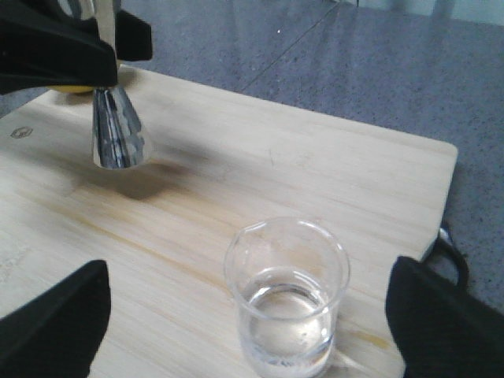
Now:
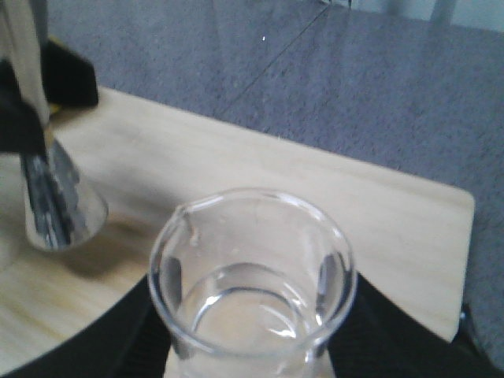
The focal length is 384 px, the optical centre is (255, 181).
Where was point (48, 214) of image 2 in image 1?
[111, 140]
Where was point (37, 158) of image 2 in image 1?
[106, 93]
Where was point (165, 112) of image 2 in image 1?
[194, 86]
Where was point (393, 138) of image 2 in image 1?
[392, 109]
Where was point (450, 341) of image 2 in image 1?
[429, 244]
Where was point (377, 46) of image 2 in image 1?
[381, 37]
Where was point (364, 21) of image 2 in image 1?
[370, 17]
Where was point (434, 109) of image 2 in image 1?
[430, 87]
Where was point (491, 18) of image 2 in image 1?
[486, 13]
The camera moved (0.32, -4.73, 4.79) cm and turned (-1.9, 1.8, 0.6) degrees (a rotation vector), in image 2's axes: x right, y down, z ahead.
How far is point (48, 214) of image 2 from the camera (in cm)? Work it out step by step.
Match in image 1: (111, 140)
Lens distortion: small
Without the rotation = (111, 140) rotated by (1.9, -1.8, -0.6) degrees = (96, 128)
Parallax in y = 128 - 214 = -86 px
Pixels from centre = 128 - 181 = -53 px
Depth = (focal length · move down - pixels from centre · move ahead) / parallax = (384 · (-4.73) - (-53) · 4.79) / (-86) = (-1816.32 - (-253.87)) / (-86) = -1562.45 / (-86) = 18.2 cm
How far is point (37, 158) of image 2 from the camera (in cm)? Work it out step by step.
Match in image 1: (106, 93)
Lens distortion: small
Without the rotation = (106, 93) rotated by (1.9, -1.8, -0.6) degrees = (90, 80)
Parallax in y = 80 - 158 = -78 px
Pixels from centre = 80 - 181 = -101 px
Depth = (focal length · move down - pixels from centre · move ahead) / parallax = (384 · (-4.73) - (-101) · 4.79) / (-78) = (-1816.32 - (-483.79)) / (-78) = -1332.53 / (-78) = 17.1 cm
